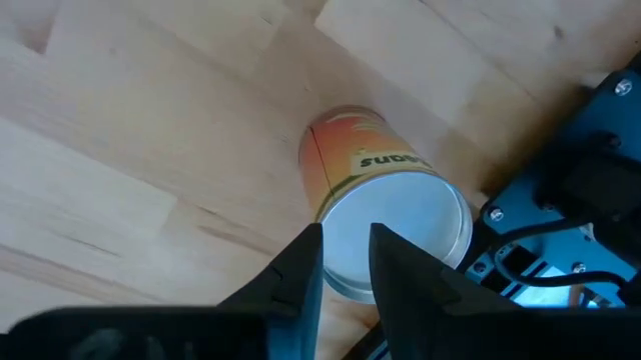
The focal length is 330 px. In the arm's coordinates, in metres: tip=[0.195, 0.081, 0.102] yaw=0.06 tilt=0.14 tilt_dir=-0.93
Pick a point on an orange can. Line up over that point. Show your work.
Orange can: at (373, 184)
Spot straight below the gripper: (345, 204)
Gap right in the image: about 0.010 m
Gap up in the image: about 0.007 m
Image right, in the arm's axes = (cos(yaw), sin(yaw)) = (cos(0.06), sin(0.06)) = (0.998, 0.060)
Image up, in the arm's axes = (-sin(yaw), cos(yaw)) = (-0.060, 0.998)
Move = gap right * image right + gap up * image up = 0.010 * (0.998, 0.060) + 0.007 * (-0.060, 0.998) = (0.010, 0.008) m
Target = tip + move = (0.195, 0.081) + (0.010, 0.008) = (0.205, 0.089) m
Length of the move = sqrt(0.010^2 + 0.008^2) = 0.013 m
Lined up before moving (within 0.02 m)? 0.013 < 0.02, so yes
